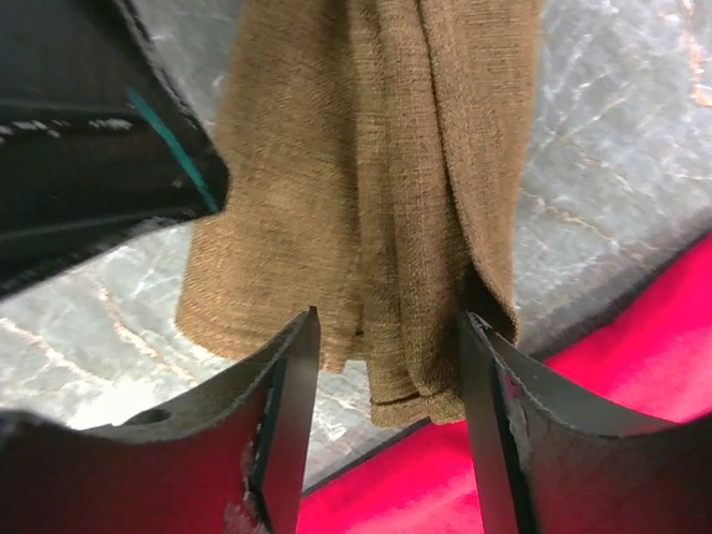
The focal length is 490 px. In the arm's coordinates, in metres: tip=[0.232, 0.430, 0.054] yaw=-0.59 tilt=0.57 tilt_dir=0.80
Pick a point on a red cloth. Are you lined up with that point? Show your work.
Red cloth: at (702, 343)
Going straight down, the gripper lands at: (387, 322)
Offset right in the picture ~ 0.116 m
Offset up in the picture ~ -0.020 m
Picture right, in the arm's axes = (cos(yaw), sin(yaw)) = (cos(-0.59), sin(-0.59)) = (0.831, -0.556)
Picture up, in the arm's axes = (-sin(yaw), cos(yaw)) = (0.556, 0.831)
Move = offset right * picture right + offset up * picture up = 0.116 * (0.831, -0.556) + (-0.020) * (0.556, 0.831) = (0.085, -0.081) m
New position = tip + move = (0.232, 0.430) + (0.085, -0.081) = (0.317, 0.349) m
Length of the move = sqrt(0.085**2 + (-0.081)**2) = 0.117 m
Lined up (within 0.02 m)? 0.117 >= 0.02, so no
